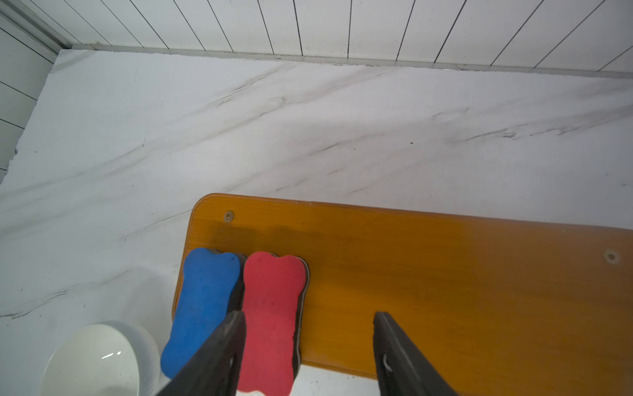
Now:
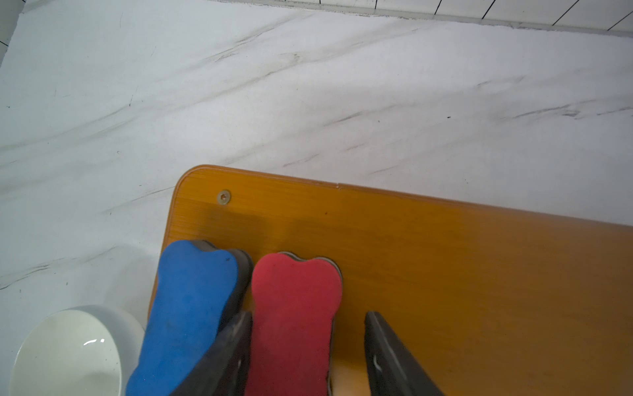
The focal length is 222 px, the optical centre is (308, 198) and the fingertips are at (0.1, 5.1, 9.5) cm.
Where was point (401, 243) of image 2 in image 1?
[359, 241]
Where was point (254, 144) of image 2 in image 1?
[250, 173]
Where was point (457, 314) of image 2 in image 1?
[402, 291]
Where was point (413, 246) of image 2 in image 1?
[367, 243]
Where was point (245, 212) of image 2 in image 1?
[244, 226]
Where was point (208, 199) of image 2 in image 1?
[217, 218]
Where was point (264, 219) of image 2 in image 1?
[258, 230]
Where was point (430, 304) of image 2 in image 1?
[382, 285]
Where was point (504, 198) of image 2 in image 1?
[462, 207]
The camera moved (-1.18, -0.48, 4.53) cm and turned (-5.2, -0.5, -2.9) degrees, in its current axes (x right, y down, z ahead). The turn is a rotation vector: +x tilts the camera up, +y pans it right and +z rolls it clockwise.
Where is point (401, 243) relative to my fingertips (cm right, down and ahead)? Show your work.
In image 1: (359, 241)
Lens distortion: small
Corrected for the turn = (359, 241) rotated by (5.2, 0.5, 2.9) degrees = (359, 223)
Shift in x = 359 − 401 = -42 px
Pixels from centre = 359 − 308 = 51 px
Depth = (focal length × move right − pixels from centre × move ahead) ÷ shift = (222 × (-1.18) − 51 × 4.53) ÷ (-42) = (-261.96 − 231.03) ÷ (-42) = -492.99 ÷ (-42) = 11.7 cm
Right of the camera ≈ 4.9 cm
Down from the camera ≈ 2.2 cm
Offset = (right, down, depth) − fingertips = (4.9, 2.2, 11.7) − (0.1, 5.1, 9.5) = (4.8, -2.9, 2.2) cm
If I closed now, would that point be between the fingertips? no
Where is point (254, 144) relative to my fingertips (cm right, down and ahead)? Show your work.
In image 1: (250, 173)
Lens distortion: small
Corrected for the turn = (250, 173) rotated by (5.2, 0.5, 2.9) degrees = (253, 150)
Shift in y = 150 − 144 = 6 px, too small to triangulate
Estimated depth ≈ 28.5 cm
Right of the camera ≈ -6.9 cm
Down from the camera ≈ -6.4 cm
Offset = (right, down, depth) − fingertips = (-6.9, -6.4, 28.5) − (0.1, 5.1, 9.5) = (-7.0, -11.5, 19.0) cm
If I closed now, would that point be between the fingertips? no
